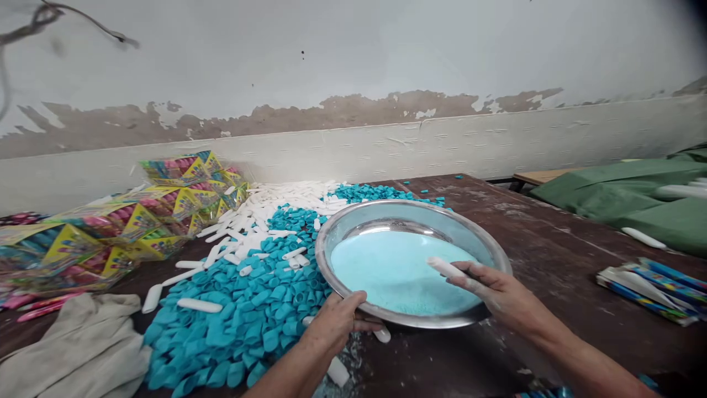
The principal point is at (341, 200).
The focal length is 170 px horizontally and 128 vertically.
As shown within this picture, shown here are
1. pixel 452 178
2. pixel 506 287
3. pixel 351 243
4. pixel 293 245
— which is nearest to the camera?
pixel 506 287

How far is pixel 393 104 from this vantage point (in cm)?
76.6

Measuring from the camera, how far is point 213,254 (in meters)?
0.519

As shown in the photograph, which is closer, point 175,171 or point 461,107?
point 175,171

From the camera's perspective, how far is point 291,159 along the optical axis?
2.885ft

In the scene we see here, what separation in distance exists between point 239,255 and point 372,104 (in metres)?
0.893

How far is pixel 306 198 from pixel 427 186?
24.62 inches

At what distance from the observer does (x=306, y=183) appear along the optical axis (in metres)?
0.941

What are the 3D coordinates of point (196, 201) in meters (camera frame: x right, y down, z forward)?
(-0.520, 0.006, 0.619)

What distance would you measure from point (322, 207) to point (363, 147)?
0.484 meters

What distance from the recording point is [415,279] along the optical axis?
36.3 centimetres

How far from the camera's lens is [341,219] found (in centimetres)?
47.1

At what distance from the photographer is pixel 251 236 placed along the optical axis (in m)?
0.569

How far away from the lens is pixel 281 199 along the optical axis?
0.794 meters

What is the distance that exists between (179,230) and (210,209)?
134 mm

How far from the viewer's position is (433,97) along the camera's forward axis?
2.483ft

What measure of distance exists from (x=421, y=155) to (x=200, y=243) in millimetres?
1129

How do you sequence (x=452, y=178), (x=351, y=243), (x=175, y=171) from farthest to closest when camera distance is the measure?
(x=452, y=178), (x=175, y=171), (x=351, y=243)

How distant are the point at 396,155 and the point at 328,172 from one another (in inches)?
15.37

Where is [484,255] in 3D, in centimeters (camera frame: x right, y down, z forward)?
(29.4, 15.2, 35.5)

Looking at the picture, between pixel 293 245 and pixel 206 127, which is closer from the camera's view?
pixel 293 245

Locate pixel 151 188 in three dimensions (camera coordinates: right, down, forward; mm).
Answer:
(-666, -51, 604)

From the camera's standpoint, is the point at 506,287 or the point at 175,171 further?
the point at 175,171
